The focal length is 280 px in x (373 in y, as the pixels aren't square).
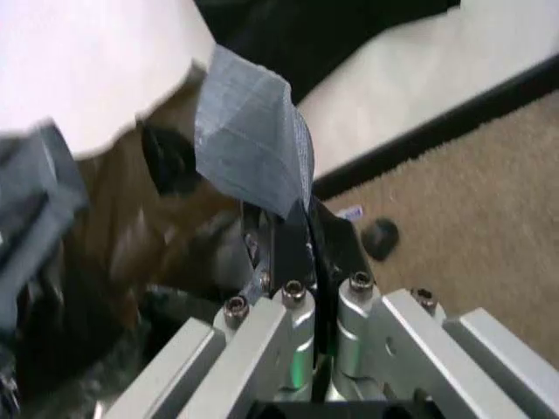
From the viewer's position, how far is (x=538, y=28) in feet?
1.359

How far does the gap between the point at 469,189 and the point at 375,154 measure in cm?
16.3

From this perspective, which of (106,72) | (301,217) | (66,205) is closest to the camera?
(301,217)

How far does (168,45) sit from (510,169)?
0.559 metres

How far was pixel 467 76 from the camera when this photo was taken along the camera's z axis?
1.504 feet

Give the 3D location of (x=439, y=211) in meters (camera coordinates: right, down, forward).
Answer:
(0.273, -0.001, 0.471)

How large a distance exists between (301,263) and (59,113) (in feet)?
1.990

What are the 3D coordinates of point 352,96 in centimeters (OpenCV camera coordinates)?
(13.1, -14.9, 48.7)

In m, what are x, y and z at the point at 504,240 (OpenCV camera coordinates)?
(0.326, 0.030, 0.402)

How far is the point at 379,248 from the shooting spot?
49.0cm

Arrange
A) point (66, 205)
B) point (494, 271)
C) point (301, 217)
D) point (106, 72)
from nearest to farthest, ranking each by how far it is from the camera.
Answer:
point (301, 217)
point (66, 205)
point (494, 271)
point (106, 72)

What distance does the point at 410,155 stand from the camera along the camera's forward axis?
1.779 feet

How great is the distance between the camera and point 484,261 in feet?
1.321

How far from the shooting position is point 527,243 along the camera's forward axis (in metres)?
0.385

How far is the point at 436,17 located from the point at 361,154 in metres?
0.206

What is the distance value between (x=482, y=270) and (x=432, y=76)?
0.240 meters

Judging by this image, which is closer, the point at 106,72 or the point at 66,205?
the point at 66,205

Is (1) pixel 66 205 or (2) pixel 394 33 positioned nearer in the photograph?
(1) pixel 66 205

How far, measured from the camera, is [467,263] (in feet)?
1.357

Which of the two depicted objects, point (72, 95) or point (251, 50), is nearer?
point (251, 50)

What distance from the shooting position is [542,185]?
408 mm

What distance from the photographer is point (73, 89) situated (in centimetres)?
49.3

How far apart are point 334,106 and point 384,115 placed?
0.304 ft
